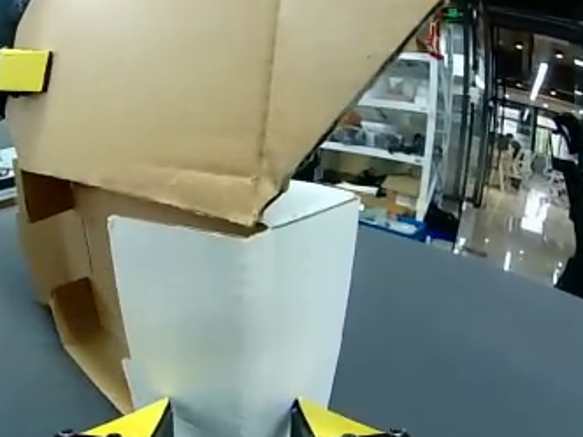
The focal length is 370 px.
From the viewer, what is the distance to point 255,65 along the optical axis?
73 mm

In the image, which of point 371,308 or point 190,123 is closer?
point 190,123

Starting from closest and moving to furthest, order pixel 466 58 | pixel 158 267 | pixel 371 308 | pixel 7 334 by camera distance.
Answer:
pixel 158 267 < pixel 7 334 < pixel 371 308 < pixel 466 58

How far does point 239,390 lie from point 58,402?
0.534 feet

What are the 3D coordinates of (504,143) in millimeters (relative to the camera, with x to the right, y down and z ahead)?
(3294, -1257, 4941)

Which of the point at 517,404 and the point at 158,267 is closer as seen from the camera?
the point at 158,267

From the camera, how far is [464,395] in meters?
0.208

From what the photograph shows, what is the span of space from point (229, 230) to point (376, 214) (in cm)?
248.4

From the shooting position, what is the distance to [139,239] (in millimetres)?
89

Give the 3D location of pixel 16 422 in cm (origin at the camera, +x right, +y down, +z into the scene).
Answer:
(-15.4, 11.2, 14.2)

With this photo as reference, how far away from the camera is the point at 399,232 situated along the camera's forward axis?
2206mm

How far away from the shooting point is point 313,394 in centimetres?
11.2

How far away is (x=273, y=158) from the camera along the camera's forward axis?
7.2 cm

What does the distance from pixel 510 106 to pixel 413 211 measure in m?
3.766

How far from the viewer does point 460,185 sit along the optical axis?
7.746 feet

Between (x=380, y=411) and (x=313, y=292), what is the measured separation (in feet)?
0.470

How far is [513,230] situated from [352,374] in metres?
3.972

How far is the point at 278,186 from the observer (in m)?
0.073

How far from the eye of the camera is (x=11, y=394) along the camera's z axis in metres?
0.162

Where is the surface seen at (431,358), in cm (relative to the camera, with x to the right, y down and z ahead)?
(10.7, 10.0, 24.8)

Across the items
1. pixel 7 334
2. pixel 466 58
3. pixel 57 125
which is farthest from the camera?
pixel 466 58

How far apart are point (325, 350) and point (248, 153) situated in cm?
6.9

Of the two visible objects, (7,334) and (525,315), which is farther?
(525,315)
